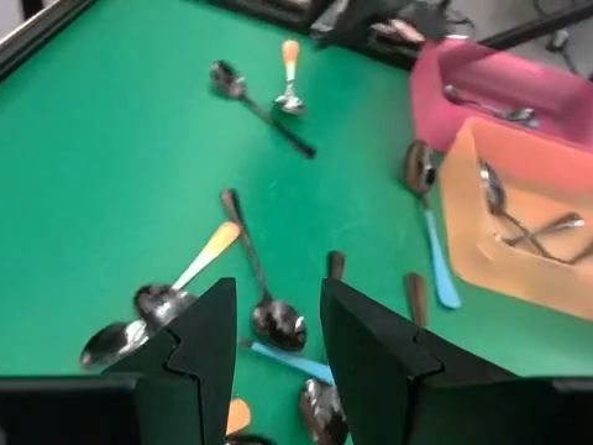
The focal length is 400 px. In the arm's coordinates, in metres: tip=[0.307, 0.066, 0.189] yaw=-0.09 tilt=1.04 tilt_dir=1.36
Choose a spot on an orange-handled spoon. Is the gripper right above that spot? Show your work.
Orange-handled spoon: at (203, 262)
Where the gripper would land: (199, 438)
Offset right in the picture ≈ -0.006 m
Offset up in the picture ≈ 0.131 m
Picture right, in the arm's axes = (cos(yaw), sin(yaw)) = (cos(-0.09), sin(-0.09)) = (0.996, -0.090)
Picture up, in the arm's axes = (-sin(yaw), cos(yaw)) = (0.090, 0.996)
Move = offset right × picture right + offset up × picture up = -0.006 × (0.996, -0.090) + 0.131 × (0.090, 0.996) = (0.006, 0.131) m
Target = tip + move = (0.307, 0.066) + (0.006, 0.131) = (0.313, 0.197) m
Length of the move = √(0.006² + 0.131²) = 0.131 m
Lined up (within 0.02 m)? 0.131 ≥ 0.02, so no
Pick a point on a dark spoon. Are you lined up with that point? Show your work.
Dark spoon: at (279, 325)
Where the gripper would land: (199, 438)
Offset right in the picture ≈ 0.053 m
Offset up in the picture ≈ 0.075 m
Picture right, in the arm's axes = (cos(yaw), sin(yaw)) = (cos(-0.09), sin(-0.09)) = (0.996, -0.090)
Picture up, in the arm's axes = (-sin(yaw), cos(yaw)) = (0.090, 0.996)
Move = offset right × picture right + offset up × picture up = 0.053 × (0.996, -0.090) + 0.075 × (0.090, 0.996) = (0.060, 0.070) m
Target = tip + move = (0.307, 0.066) + (0.060, 0.070) = (0.367, 0.136) m
Length of the move = √(0.060² + 0.070²) = 0.092 m
Lined up (within 0.02 m)? 0.092 ≥ 0.02, so no
